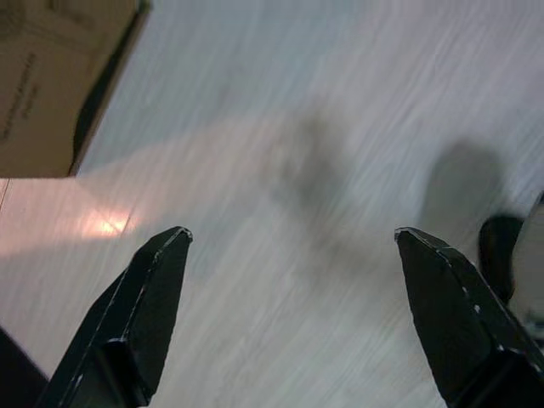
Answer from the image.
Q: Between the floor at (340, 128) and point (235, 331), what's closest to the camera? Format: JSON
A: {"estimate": "floor at (340, 128)"}
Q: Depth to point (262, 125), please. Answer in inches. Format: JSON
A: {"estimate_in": 23.5}
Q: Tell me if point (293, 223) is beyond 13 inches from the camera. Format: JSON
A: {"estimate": true}
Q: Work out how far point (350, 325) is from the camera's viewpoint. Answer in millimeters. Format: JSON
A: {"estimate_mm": 559}
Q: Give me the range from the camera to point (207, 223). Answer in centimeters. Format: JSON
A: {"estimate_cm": 64.5}
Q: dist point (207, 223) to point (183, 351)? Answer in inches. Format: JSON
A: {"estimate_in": 10.4}
